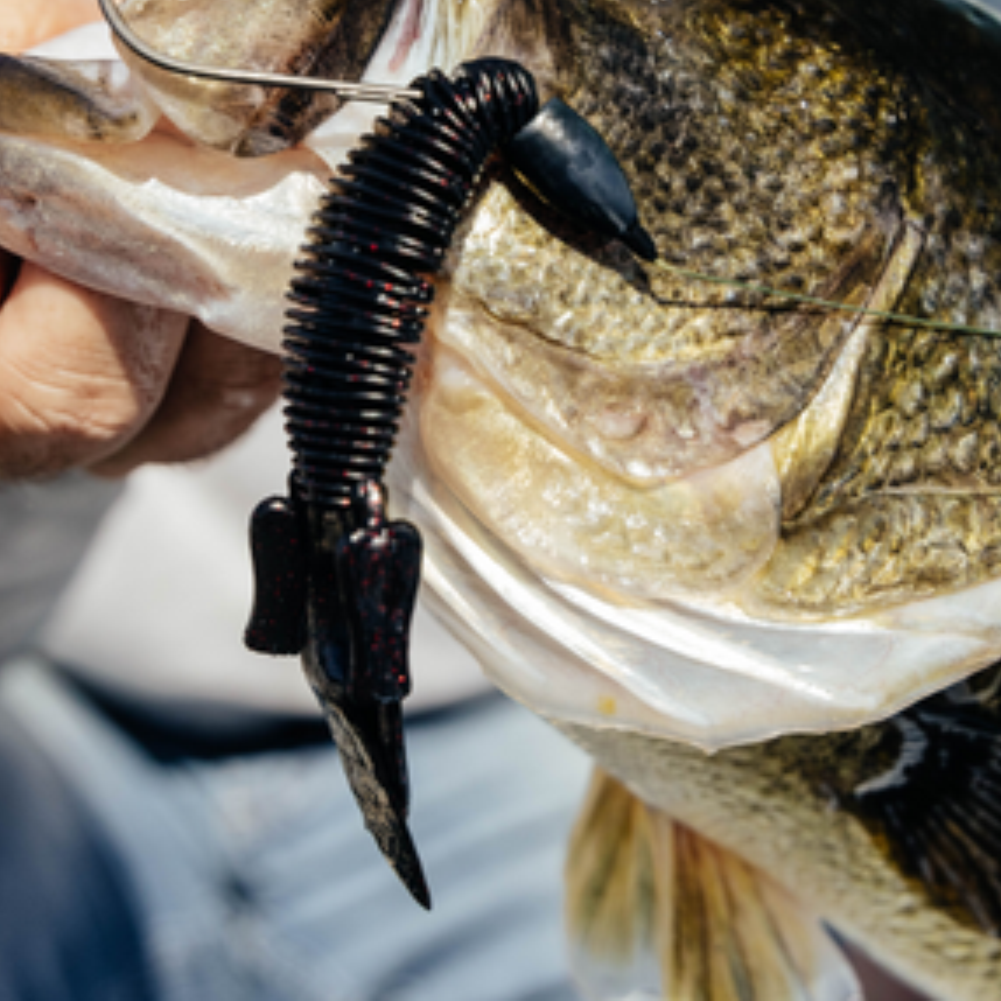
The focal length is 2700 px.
> How distant is the black plastic worm lure at column 372, row 365 from pixel column 470, row 505 in m?
0.036 m
> What's the distance from my viewpoint to the black plastic worm lure at column 372, row 365 in m?
0.335 m
> depth of pixel column 775, row 64
I need it in m.
0.377 m
> From this vantage point, how far off is pixel column 470, row 505 in m?
0.363 m
